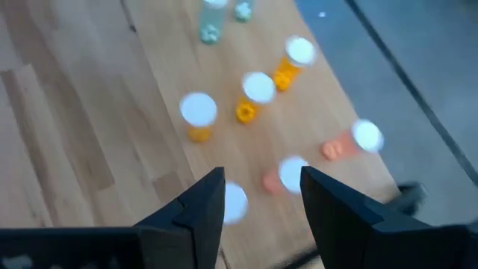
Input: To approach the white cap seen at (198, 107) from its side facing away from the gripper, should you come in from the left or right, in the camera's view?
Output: left
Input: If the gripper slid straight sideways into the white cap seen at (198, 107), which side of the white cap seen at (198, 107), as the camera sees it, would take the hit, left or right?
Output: right
